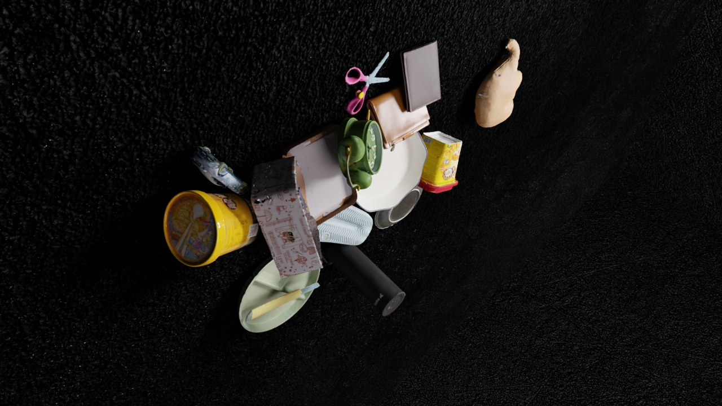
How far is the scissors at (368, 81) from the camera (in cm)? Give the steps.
Opposite edges: (388, 52), (349, 114)
Actual size across the view ≈ 13.4 cm
Apparent size = √((388 − 349)² + (114 − 52)²) = 73 px
Focal length ≈ 520 px
Depth = focal length × actual size ÷ apparent size = 520 × 13.4 ÷ 73 = 95.5 cm
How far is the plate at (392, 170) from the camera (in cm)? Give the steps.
Opposite edges: (419, 133), (370, 212)
Actual size across the view ≈ 20.4 cm
Apparent size = √((419 − 370)² + (212 − 133)²) = 93 px
Depth = focal length × actual size ÷ apparent size = 520 × 20.4 ÷ 93 = 114.1 cm
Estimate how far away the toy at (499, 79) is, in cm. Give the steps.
Opposite edges: (513, 39), (486, 127)
Actual size across the view ≈ 23.0 cm
Apparent size = √((513 − 486)² + (127 − 39)²) = 92 px
Depth = focal length × actual size ÷ apparent size = 520 × 23.0 ÷ 92 = 130.0 cm
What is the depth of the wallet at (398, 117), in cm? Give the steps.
Opposite edges: (381, 130), (427, 107)
Actual size across the view ≈ 10.3 cm
Apparent size = √((427 − 381)² + (130 − 107)²) = 51 px
Depth = focal length × actual size ÷ apparent size = 520 × 10.3 ÷ 51 = 105.0 cm
